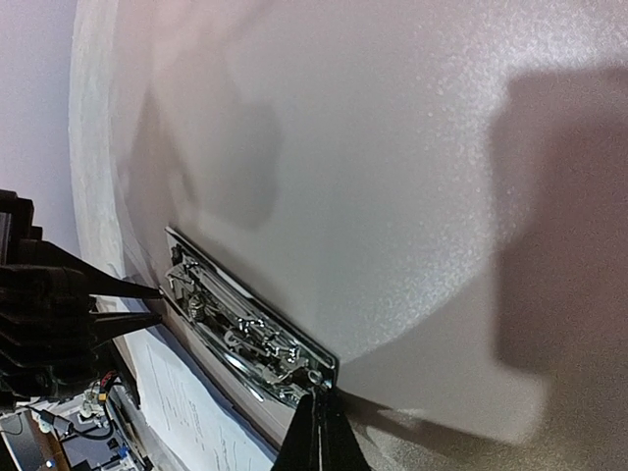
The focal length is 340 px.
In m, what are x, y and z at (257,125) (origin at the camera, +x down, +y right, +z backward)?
(-0.031, -0.017, -0.092)

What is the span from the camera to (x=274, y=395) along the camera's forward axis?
10.9cm

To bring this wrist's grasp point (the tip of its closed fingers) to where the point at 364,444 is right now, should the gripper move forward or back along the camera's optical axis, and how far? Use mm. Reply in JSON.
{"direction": "back", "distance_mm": 29}

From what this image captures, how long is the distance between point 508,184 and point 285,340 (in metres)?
0.077

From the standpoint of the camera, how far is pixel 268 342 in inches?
4.12

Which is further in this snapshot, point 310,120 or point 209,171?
point 209,171

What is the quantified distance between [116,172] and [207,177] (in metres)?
0.139

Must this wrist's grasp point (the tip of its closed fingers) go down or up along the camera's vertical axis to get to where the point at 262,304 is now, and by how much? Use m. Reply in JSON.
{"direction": "up", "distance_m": 0.030}

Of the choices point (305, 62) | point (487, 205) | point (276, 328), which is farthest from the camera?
point (276, 328)

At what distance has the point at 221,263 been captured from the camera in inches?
4.81

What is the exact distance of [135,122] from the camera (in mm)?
162

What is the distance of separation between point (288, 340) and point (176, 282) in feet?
0.234

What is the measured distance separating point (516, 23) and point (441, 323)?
0.198 ft

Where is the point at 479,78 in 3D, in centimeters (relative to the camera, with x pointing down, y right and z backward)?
(-2.8, 2.9, -5.0)

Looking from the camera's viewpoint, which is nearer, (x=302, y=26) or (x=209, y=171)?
(x=302, y=26)

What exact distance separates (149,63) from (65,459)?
4.165 metres

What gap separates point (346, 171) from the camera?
0.245ft

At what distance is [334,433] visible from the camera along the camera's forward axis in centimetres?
7.3

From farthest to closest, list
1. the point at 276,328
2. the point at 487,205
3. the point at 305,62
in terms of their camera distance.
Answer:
the point at 276,328 > the point at 305,62 > the point at 487,205

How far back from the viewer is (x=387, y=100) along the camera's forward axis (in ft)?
0.210

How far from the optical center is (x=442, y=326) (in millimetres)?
66

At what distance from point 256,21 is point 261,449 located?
0.171m

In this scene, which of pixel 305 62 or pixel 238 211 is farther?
pixel 238 211

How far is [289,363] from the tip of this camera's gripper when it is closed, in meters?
0.017

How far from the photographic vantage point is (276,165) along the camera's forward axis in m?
0.090

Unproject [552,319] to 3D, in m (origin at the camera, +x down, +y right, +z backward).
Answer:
(0.015, 0.043, -0.049)

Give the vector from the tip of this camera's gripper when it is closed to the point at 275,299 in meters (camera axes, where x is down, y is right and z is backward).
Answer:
(-0.032, -0.014, -0.010)
